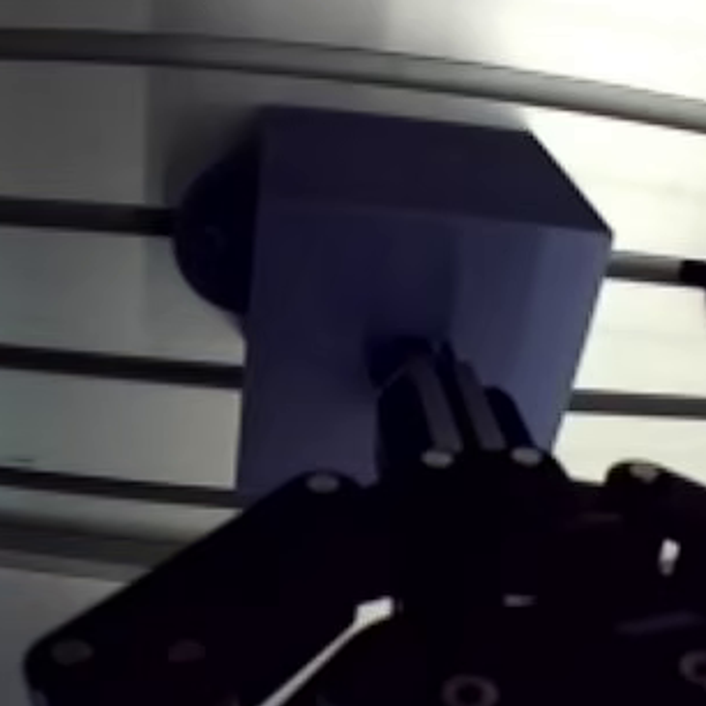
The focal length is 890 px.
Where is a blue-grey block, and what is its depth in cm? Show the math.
Location: (432, 234)
Opposite edges: (250, 299), (589, 314)
Size in pixels = √((589 - 250)² + (314 - 299)²) = 339 px
Actual size ≈ 7.3 cm
Depth = focal length · actual size / size in pixels = 890 · 7.3 / 339 = 19.2 cm
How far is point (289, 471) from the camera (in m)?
0.202
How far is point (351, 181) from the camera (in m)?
0.185
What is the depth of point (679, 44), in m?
0.222
